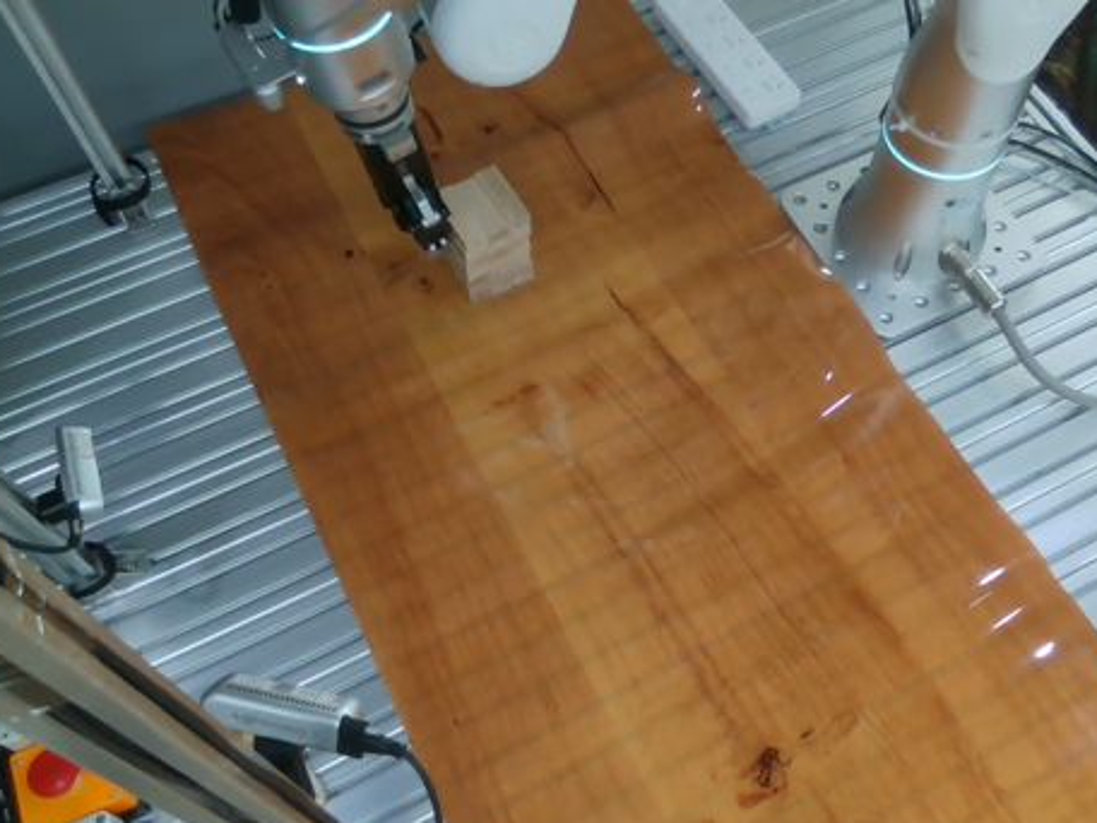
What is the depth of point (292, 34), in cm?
85.6
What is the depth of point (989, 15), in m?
0.890
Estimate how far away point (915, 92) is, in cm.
102.1
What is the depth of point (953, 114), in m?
1.006
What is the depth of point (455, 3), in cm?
75.2
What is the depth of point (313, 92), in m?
0.923
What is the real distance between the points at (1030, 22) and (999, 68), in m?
0.053
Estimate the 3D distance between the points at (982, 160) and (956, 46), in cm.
14.2
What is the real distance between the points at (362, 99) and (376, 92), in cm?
1.3
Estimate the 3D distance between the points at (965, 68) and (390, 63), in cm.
48.7
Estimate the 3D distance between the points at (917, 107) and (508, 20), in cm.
43.4
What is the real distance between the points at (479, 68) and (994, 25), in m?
0.421
